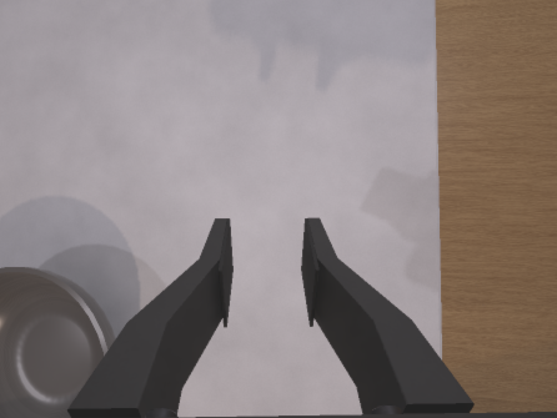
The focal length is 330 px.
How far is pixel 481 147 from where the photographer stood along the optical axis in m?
1.03

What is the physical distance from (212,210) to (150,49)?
0.402ft

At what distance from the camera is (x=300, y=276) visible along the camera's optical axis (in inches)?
7.98

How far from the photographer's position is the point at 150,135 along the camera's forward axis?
22.0 cm

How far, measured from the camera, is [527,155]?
1012mm

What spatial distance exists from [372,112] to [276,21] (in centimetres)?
8.8

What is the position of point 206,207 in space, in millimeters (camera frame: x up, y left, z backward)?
(1, 47, -213)

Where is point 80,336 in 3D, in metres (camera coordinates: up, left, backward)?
(-0.085, 0.132, -0.215)

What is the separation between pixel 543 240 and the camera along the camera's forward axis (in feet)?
3.27

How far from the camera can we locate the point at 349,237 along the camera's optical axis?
0.657 ft

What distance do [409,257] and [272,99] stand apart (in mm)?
129

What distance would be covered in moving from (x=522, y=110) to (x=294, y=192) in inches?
44.79

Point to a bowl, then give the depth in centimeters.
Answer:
(21, 345), 22.0 centimeters

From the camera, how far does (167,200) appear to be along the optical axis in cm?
21.6

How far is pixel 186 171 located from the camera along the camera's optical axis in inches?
8.49

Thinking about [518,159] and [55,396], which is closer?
[55,396]
